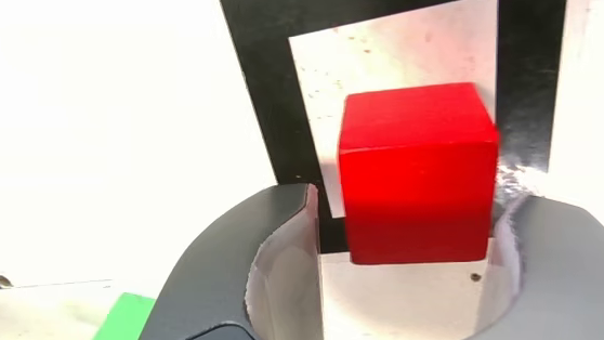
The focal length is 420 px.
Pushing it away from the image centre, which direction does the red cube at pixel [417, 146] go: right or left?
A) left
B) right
B
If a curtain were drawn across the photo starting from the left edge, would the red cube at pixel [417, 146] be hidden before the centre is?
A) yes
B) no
B
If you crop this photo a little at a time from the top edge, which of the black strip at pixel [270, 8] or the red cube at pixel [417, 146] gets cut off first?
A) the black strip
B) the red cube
A
